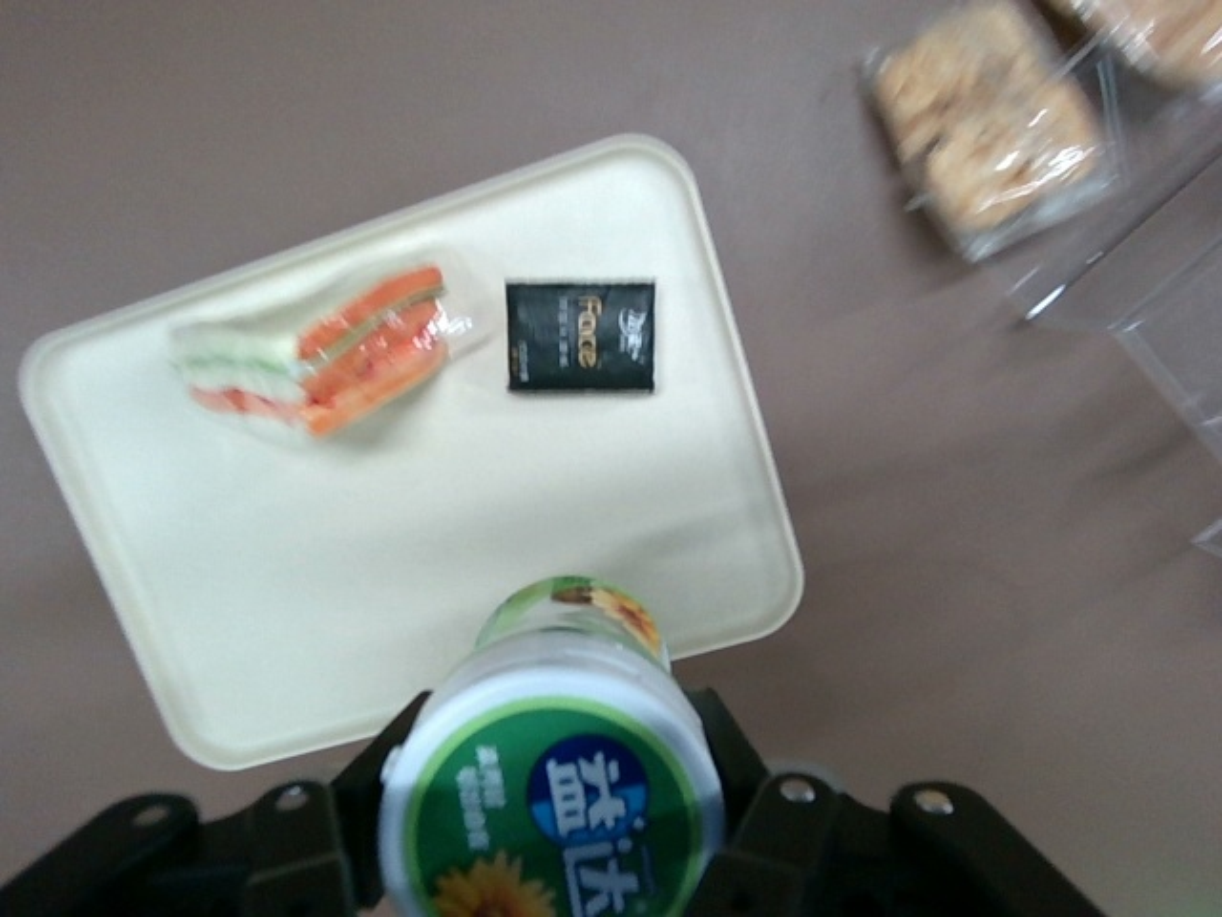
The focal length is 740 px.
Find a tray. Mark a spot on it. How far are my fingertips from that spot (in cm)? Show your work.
Where the fingertips would meet: at (573, 712), depth: about 15.5 cm
Tray: at (298, 587), depth: about 41.9 cm
Ahead = object depth - fingertip depth = 41.9 - 15.5 = 26.4 cm
Right of the fingertips: about -17.4 cm
Down from the fingertips: about 2.0 cm
Straight-line distance = sqrt(ahead^2 + right^2 + down^2) = sqrt(26.4^2 + (-17.4)^2 + 2.0^2) = 31.7 cm
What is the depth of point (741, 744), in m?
0.121
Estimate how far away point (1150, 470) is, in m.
0.376
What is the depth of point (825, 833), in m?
0.095
